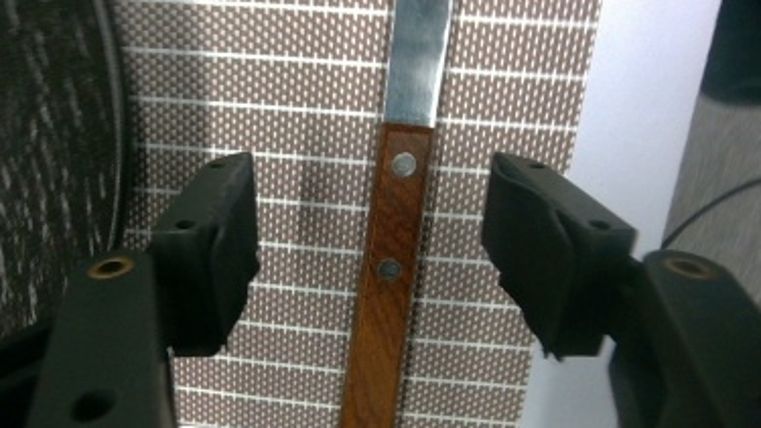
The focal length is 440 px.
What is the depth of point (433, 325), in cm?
13.2
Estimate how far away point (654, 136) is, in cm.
11.6
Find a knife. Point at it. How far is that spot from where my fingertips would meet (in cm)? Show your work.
Where the fingertips would meet: at (360, 184), depth ≈ 10.8 cm
Knife: at (372, 347), depth ≈ 12.6 cm
Forward = object depth - fingertip depth = 12.6 - 10.8 = 1.8 cm
Right of the fingertips ≈ 0.4 cm
Down from the fingertips ≈ 4.6 cm
Total distance = √(forward² + right² + down²) = √(1.8² + 0.4² + 4.6²) = 5.0 cm
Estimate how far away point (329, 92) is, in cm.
11.7
